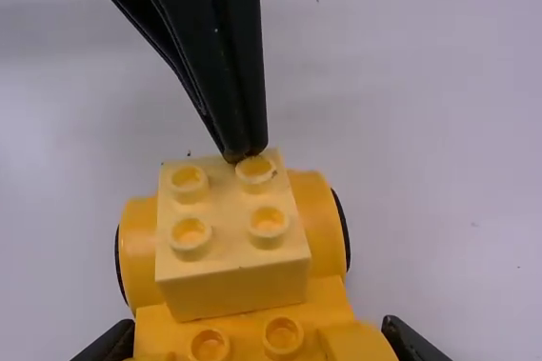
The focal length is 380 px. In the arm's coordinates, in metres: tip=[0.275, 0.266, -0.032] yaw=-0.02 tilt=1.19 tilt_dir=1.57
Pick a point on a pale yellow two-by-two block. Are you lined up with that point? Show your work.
Pale yellow two-by-two block: pixel (226, 289)
Spot straight below the gripper: (258, 339)
Error right in the picture ≈ -0.005 m
Error up in the picture ≈ 0.003 m
Picture right, in the arm's axes = (cos(yaw), sin(yaw)) = (cos(-0.02), sin(-0.02)) = (1.000, -0.020)
Picture up, in the arm's axes = (-sin(yaw), cos(yaw)) = (0.020, 1.000)
Move = error right × picture right + error up × picture up = -0.005 × (1.000, -0.020) + 0.003 × (0.020, 1.000) = (-0.005, 0.003) m
Target = tip + move = (0.275, 0.266) + (-0.005, 0.003) = (0.270, 0.269) m
Distance to move = √((-0.005)² + 0.003²) = 0.006 m
Lined up (within 0.02 m)? 0.006 < 0.02, so yes
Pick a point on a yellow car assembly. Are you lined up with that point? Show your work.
Yellow car assembly: pixel (331, 298)
Spot straight below the gripper: (258, 339)
Error right in the picture ≈ 0.019 m
Error up in the picture ≈ 0.005 m
Picture right, in the arm's axes = (cos(yaw), sin(yaw)) = (cos(-0.02), sin(-0.02)) = (1.000, -0.020)
Picture up, in the arm's axes = (-sin(yaw), cos(yaw)) = (0.020, 1.000)
Move = error right × picture right + error up × picture up = 0.019 × (1.000, -0.020) + 0.005 × (0.020, 1.000) = (0.019, 0.005) m
Target = tip + move = (0.275, 0.266) + (0.019, 0.005) = (0.294, 0.271) m
Distance to move = √(0.019² + 0.005²) = 0.01965 m
Lined up (within 0.02 m)? 0.01965 < 0.02, so yes
